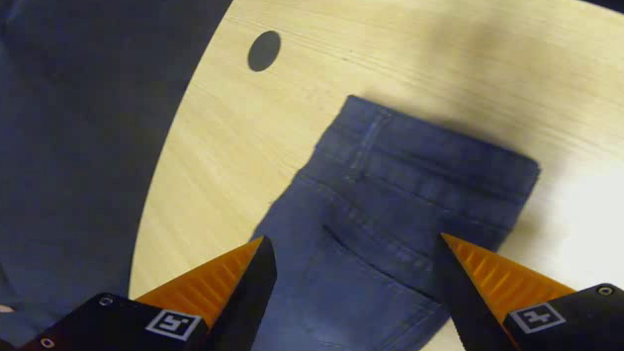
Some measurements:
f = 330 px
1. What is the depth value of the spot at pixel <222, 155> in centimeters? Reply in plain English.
37.6cm.
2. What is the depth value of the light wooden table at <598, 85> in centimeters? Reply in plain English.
14.5cm.
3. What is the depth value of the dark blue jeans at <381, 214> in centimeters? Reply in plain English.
23.5cm.
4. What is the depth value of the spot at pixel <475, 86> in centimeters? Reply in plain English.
20.3cm.
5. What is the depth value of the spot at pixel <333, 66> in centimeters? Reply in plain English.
28.3cm.
